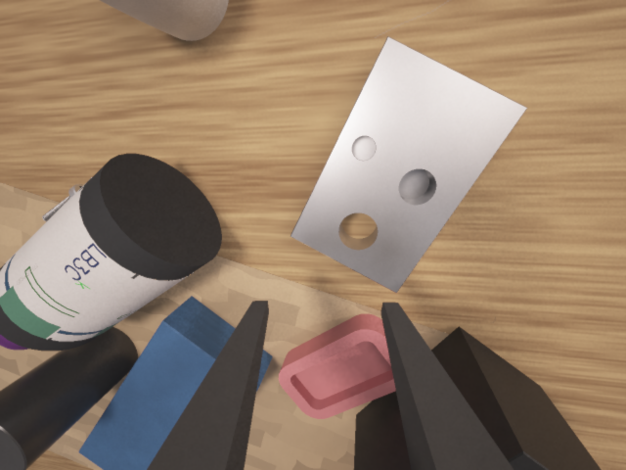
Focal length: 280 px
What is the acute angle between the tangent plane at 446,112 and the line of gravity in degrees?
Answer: 90
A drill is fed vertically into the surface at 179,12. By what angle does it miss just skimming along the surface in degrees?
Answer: 3
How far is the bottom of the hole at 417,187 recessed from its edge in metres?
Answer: 0.016
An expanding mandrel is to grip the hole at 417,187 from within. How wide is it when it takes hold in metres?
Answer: 0.017
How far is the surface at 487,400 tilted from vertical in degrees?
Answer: 0
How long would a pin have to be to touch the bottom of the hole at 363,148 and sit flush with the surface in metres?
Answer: 0.005
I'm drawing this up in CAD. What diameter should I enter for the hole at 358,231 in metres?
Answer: 0.020
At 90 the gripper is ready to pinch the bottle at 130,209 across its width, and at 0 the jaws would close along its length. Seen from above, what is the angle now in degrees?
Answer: 35
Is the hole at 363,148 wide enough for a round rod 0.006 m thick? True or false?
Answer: true
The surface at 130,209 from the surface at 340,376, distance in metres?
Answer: 0.154
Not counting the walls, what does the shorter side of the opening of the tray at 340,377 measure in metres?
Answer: 0.031
